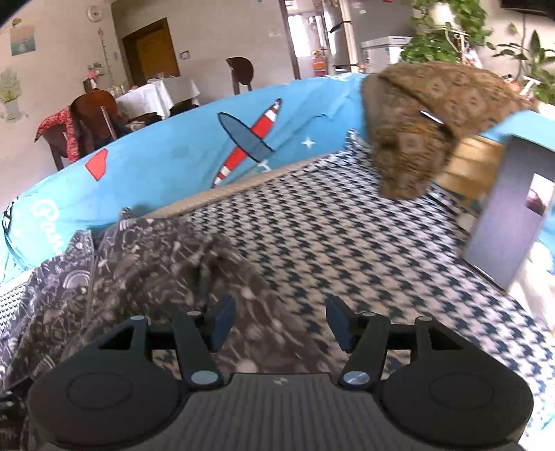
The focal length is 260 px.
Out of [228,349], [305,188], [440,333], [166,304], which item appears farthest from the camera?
[305,188]

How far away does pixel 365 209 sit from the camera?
335mm

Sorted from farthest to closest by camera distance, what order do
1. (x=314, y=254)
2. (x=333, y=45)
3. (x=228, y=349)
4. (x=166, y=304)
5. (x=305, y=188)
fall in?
1. (x=333, y=45)
2. (x=305, y=188)
3. (x=314, y=254)
4. (x=166, y=304)
5. (x=228, y=349)

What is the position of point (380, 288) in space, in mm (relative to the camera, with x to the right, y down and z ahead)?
(96, 46, 233)

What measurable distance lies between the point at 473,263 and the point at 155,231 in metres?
0.40

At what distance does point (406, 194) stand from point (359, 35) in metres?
1.77

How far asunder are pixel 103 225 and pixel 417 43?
1452 millimetres

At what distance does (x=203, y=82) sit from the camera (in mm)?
3221

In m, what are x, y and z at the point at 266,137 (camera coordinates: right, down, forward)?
(-0.025, -0.192, 0.457)

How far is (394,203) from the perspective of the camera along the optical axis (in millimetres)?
333

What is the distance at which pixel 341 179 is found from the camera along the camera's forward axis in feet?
1.37

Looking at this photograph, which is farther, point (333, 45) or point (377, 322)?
point (333, 45)

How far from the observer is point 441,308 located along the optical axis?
7.71 inches

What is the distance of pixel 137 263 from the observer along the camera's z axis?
31.1cm

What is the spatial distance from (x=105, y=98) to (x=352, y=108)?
1394mm

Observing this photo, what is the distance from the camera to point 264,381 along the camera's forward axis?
56 mm

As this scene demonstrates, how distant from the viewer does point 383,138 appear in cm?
30.4

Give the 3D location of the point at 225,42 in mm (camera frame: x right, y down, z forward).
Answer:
(-797, -2892, 2903)

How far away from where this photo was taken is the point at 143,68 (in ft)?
9.52

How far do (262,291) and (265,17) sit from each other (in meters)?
4.13

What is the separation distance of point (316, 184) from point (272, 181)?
88mm

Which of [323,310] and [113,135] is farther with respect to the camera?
[113,135]
